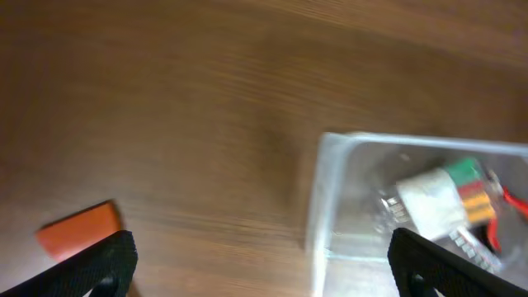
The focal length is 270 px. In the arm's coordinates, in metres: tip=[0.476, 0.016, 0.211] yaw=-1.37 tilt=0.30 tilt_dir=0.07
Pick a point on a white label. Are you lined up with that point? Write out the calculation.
White label: at (427, 192)
Spot straight below the gripper: (256, 147)
Gap right in the picture ≈ 0.183 m
Gap up in the picture ≈ -0.041 m
Picture right, in the arm's axes = (cos(yaw), sin(yaw)) = (cos(-1.37), sin(-1.37)) = (0.199, -0.980)
Picture up, in the arm's axes = (-sin(yaw), cos(yaw)) = (0.980, 0.199)
Move = gap right · picture right + gap up · picture up = 0.183 · (0.199, -0.980) + (-0.041) · (0.980, 0.199) = (-0.004, -0.187) m
Goal = tip + move = (0.476, 0.016) + (-0.004, -0.187) = (0.472, -0.171) m
Distance to move = √((-0.004)² + (-0.187)²) = 0.187 m
Lined up (within 0.02 m)? 0.187 ≥ 0.02, so no
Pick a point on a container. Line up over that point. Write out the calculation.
Container: at (365, 160)
Spot straight below the gripper: (256, 147)
Gap right in the picture ≈ 0.132 m
Gap up in the picture ≈ -0.016 m
Picture right, in the arm's axes = (cos(yaw), sin(yaw)) = (cos(-1.37), sin(-1.37)) = (0.199, -0.980)
Picture up, in the arm's axes = (-sin(yaw), cos(yaw)) = (0.980, 0.199)
Move = gap right · picture right + gap up · picture up = 0.132 · (0.199, -0.980) + (-0.016) · (0.980, 0.199) = (0.011, -0.133) m
Goal = tip + move = (0.476, 0.016) + (0.011, -0.133) = (0.487, -0.117) m
Distance to move = √(0.011² + (-0.133)²) = 0.133 m
Lined up to begin with (within 0.02 m)? 0.133 ≥ 0.02, so no
